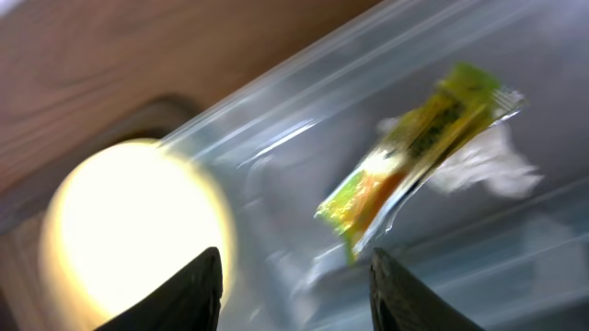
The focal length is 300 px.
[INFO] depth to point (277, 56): 24.4 cm.
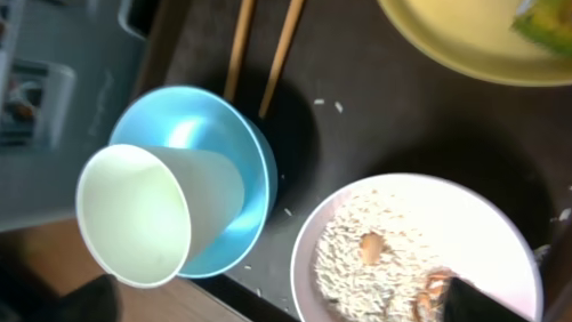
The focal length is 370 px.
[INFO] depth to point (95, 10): 23.2 cm.
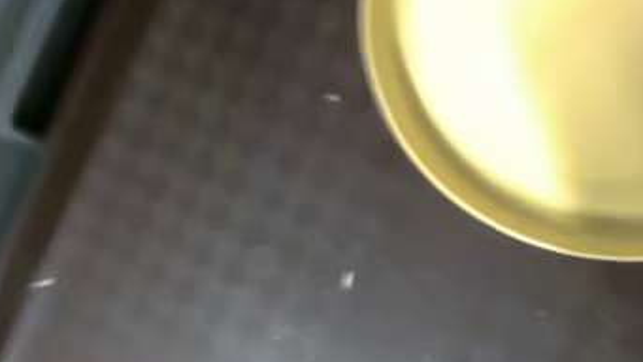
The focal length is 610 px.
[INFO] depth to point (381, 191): 24.3 cm.
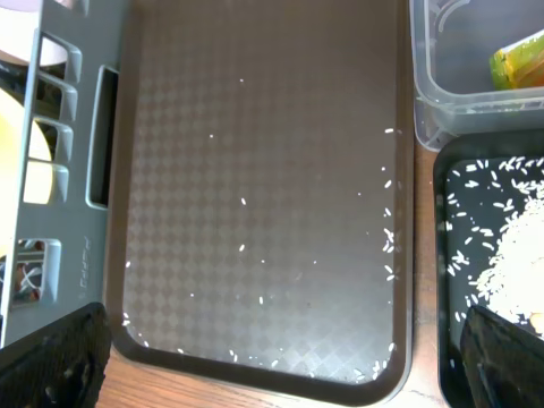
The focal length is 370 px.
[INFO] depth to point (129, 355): 37.2 cm.
